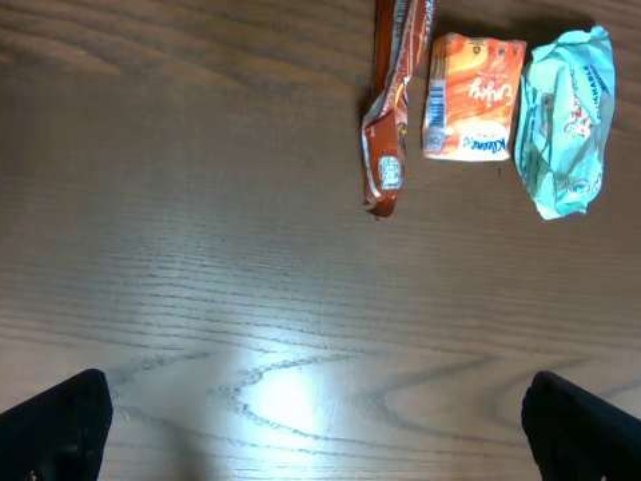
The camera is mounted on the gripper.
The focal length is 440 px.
Could you work out how far sideways the hand has to go to line up with the packet at [477, 64] (cm)?
=> 9.6 to the right
Could you work out how far sideways the hand has to go to line up with the long orange-brown snack wrapper (cm)?
=> 4.9 to the right
gripper pushed 48 cm where it points... still short of the packet at [477, 64]? Return a boolean.
=> false
how far ahead along the gripper direction is the long orange-brown snack wrapper
(in cm) Just the number.
=> 20.5
